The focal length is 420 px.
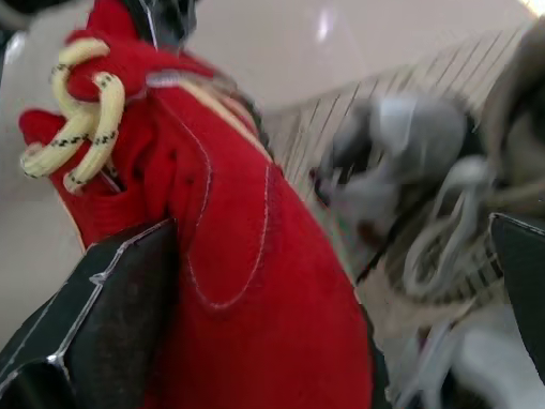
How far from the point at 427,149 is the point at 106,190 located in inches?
6.13

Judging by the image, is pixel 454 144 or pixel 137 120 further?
pixel 454 144

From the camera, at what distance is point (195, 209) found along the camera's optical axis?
9.2 centimetres

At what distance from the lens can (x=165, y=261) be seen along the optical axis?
0.09m

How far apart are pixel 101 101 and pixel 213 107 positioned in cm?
2.7

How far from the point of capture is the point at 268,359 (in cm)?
7.8

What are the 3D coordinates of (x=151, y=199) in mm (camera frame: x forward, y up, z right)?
(102, 1, -29)

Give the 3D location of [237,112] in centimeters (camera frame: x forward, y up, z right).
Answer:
(11.3, 2.5, -1.0)

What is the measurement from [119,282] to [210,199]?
0.03 meters

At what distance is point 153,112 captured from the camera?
4.10 inches

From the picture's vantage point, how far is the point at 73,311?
64 millimetres

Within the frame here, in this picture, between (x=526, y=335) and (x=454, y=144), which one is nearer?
(x=526, y=335)

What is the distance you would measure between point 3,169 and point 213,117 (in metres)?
0.34

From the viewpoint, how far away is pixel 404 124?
0.20m

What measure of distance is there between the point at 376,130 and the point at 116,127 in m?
0.14

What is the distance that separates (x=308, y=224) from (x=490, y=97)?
0.16 m

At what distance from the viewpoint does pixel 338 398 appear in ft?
0.25

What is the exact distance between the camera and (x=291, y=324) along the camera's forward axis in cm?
7.8

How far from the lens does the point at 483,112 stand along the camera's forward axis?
203 mm

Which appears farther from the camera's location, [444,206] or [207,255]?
[444,206]

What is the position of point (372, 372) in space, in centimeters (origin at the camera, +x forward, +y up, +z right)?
(8.1, -3.3, 1.9)
